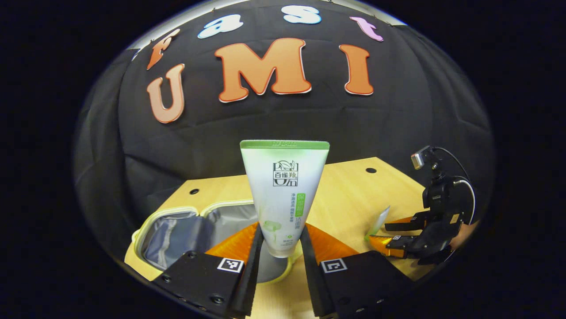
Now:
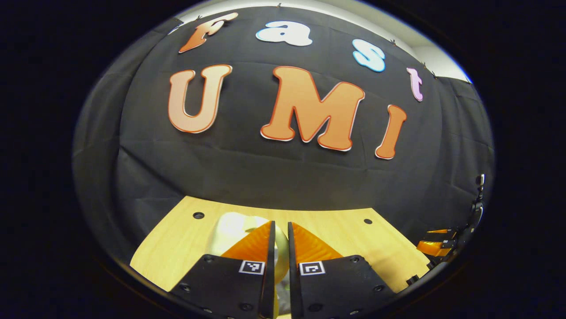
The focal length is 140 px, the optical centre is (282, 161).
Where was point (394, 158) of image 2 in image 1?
[376, 94]
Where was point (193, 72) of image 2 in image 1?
[160, 79]
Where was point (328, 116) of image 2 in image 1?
[274, 67]
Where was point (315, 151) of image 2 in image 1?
[275, 101]
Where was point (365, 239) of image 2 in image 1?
[366, 190]
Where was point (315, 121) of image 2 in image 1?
[263, 75]
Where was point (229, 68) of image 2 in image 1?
[182, 65]
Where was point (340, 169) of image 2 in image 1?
[311, 113]
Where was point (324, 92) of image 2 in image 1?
[262, 52]
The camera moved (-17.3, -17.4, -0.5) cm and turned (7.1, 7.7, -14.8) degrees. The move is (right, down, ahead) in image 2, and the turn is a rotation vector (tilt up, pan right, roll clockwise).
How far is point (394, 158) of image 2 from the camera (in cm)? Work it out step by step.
Same point in image 1: (376, 94)
Lens distortion: too large to triangulate
Depth ≈ 61.0 cm
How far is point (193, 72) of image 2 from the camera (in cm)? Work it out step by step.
Same point in image 1: (160, 79)
Lens distortion: too large to triangulate
Depth ≈ 37.9 cm
